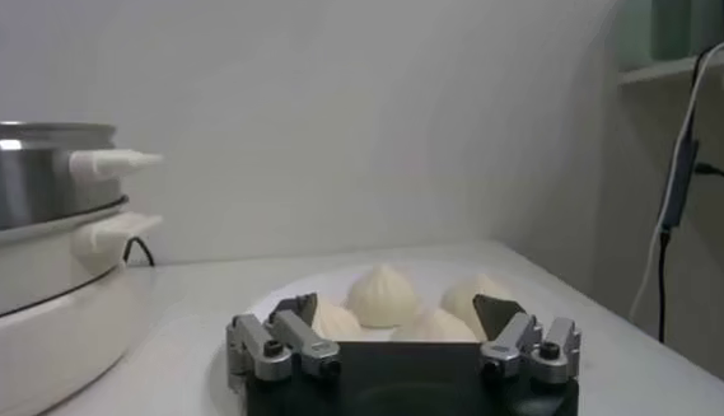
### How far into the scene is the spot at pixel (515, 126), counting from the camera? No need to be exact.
Approximately 71 cm.

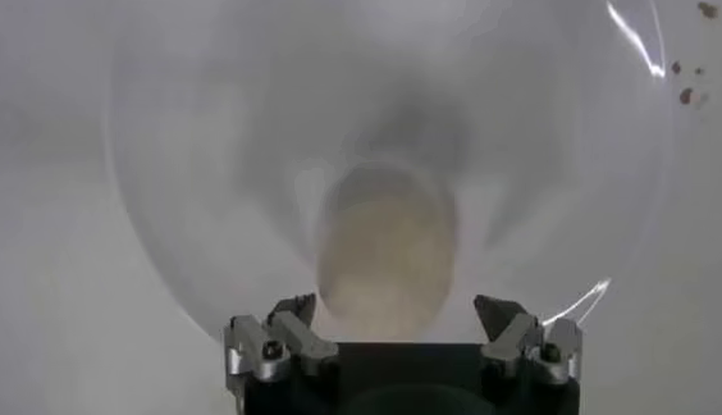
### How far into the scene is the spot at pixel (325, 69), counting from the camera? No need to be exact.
Approximately 24 cm.

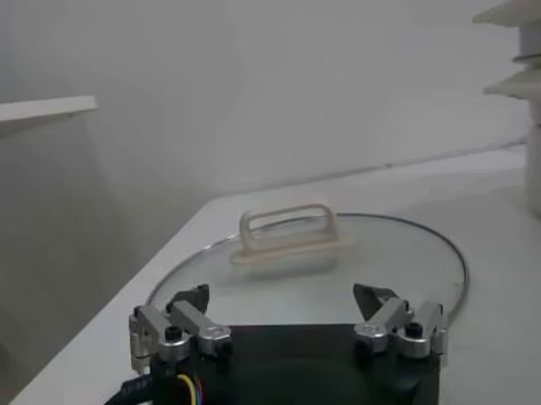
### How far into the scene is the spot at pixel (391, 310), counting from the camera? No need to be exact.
Approximately 17 cm.

